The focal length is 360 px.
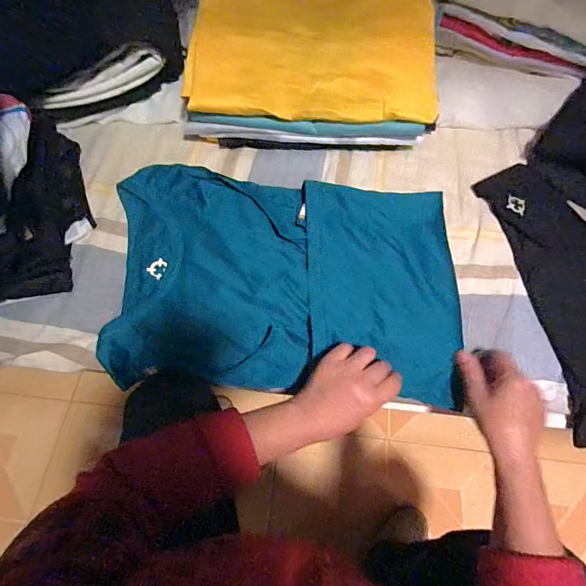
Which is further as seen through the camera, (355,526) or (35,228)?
(355,526)

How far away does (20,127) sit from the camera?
0.427 metres

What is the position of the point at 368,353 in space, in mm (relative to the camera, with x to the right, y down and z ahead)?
(85, 68, 403)

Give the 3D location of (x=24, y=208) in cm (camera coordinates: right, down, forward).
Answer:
(-31.5, -9.9, 41.7)

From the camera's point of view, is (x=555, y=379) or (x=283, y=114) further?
(x=283, y=114)

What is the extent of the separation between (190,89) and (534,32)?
21.16 inches

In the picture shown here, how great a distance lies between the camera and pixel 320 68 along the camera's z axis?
51.7 cm

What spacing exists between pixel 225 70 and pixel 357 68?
0.188 meters

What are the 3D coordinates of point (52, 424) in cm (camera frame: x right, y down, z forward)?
(-55.7, 30.4, 82.5)

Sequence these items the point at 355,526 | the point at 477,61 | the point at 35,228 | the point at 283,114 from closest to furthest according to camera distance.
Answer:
1. the point at 35,228
2. the point at 283,114
3. the point at 477,61
4. the point at 355,526

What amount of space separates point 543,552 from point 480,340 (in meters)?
0.220

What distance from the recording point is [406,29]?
504mm

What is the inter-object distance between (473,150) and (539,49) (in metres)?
0.195

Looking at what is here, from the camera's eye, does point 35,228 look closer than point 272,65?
Yes

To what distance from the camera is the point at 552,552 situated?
1.079 feet

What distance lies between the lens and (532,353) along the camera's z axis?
44.9 cm

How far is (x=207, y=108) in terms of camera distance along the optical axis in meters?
0.492

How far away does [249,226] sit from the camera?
49.5cm

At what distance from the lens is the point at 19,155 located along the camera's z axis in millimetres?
421

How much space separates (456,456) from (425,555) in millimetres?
312

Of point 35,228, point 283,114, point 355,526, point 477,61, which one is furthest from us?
point 355,526

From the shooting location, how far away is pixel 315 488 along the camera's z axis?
801 mm

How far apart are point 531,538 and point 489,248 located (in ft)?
1.108
